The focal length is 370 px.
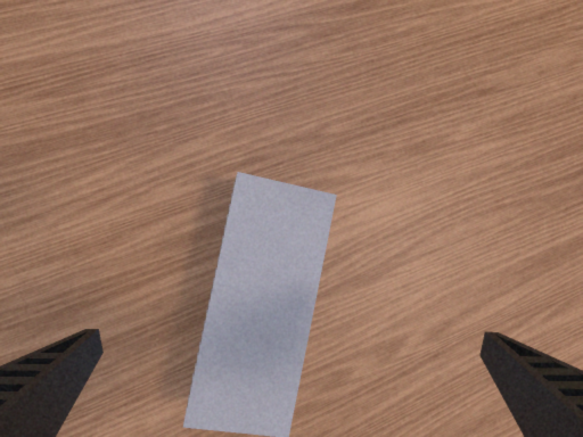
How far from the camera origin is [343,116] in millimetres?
186

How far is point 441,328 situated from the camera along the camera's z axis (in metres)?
0.194

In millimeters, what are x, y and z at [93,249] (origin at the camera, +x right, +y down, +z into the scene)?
(-87, 14, 163)

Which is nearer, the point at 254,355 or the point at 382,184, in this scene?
the point at 254,355

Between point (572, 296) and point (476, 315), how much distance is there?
6.2 centimetres

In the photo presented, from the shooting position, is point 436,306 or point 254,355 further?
point 436,306

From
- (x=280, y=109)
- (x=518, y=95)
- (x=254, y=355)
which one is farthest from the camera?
(x=518, y=95)

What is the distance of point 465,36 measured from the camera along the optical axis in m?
0.200

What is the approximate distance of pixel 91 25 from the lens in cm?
16.4

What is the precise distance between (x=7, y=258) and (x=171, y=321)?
0.073m

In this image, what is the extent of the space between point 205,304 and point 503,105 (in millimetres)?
191

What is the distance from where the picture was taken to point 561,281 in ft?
0.687

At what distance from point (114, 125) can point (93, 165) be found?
20 mm

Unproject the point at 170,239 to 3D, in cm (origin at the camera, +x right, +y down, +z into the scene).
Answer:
(-5.6, 1.0, 16.9)

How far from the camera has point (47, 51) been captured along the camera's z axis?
0.527 feet

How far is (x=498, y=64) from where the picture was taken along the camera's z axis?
20.4 centimetres

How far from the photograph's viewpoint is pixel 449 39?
198 millimetres
